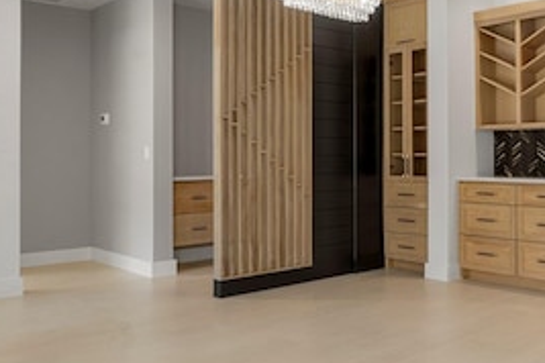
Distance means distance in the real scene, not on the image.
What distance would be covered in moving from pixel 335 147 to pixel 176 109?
217cm

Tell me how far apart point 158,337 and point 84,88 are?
13.5ft

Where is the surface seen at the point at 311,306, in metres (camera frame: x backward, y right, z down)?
(-5.16, 0.31, 0.96)

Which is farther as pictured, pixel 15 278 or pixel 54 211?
pixel 54 211

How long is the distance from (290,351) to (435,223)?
8.60ft

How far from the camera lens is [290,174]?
603 centimetres

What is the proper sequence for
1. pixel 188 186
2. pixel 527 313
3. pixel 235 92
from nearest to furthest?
pixel 527 313 → pixel 235 92 → pixel 188 186

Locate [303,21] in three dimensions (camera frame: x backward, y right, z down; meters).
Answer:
(-6.09, 0.30, -1.49)

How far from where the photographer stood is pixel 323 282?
6147 millimetres

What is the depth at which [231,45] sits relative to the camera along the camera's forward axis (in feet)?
18.3

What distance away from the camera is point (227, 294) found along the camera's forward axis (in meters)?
5.58

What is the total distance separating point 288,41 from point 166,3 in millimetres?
1425

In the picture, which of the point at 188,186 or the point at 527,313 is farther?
the point at 188,186

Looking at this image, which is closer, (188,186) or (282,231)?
(282,231)

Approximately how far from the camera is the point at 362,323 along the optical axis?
4.60 m

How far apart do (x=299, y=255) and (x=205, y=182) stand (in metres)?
1.61

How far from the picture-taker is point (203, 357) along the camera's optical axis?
392cm

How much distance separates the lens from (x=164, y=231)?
6663 millimetres

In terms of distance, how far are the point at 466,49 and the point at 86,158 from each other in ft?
14.3

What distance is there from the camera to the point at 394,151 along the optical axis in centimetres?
665

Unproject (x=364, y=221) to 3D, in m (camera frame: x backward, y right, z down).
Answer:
(-6.65, 0.94, 0.39)

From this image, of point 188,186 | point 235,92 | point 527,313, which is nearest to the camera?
point 527,313

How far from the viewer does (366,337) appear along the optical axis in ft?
13.9
